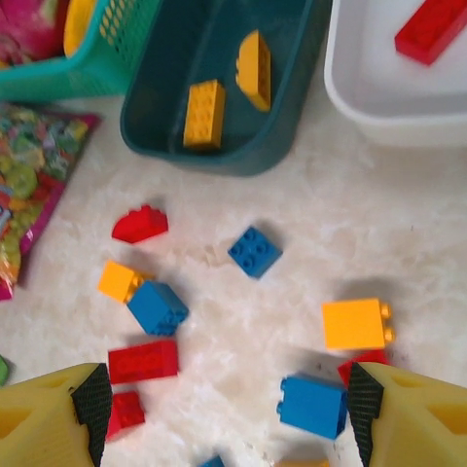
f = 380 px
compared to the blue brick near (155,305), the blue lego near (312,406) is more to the right in this shot.
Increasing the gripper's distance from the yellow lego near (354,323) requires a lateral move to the left.
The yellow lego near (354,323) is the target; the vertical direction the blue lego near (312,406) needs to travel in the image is up.
